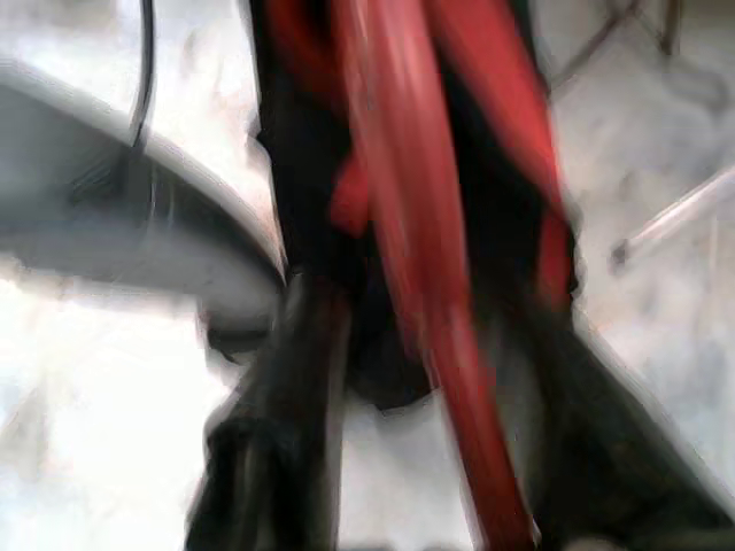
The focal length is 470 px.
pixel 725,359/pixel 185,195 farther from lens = pixel 725,359
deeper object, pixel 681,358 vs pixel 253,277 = pixel 681,358
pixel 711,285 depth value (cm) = 83.5
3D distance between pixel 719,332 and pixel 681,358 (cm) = 9.2
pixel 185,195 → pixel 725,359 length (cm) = 87.8
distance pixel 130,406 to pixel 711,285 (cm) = 104.0
